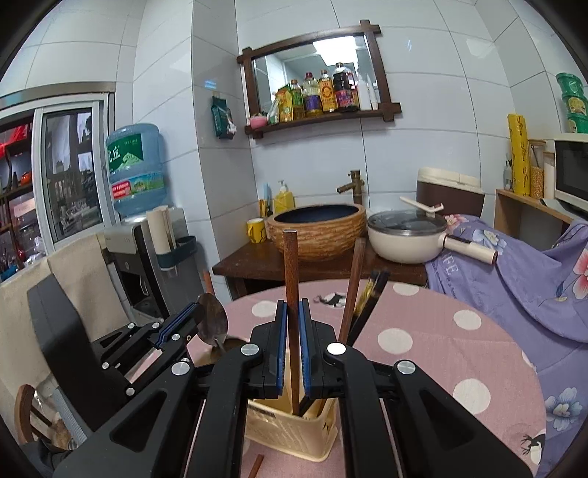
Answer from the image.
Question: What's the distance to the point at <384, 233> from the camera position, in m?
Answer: 0.644 m

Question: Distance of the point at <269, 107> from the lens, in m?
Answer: 1.033 m

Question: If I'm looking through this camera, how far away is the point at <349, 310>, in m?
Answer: 0.169 m

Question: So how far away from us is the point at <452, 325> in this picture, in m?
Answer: 0.365 m

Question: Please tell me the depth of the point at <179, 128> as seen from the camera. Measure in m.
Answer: 0.777 m

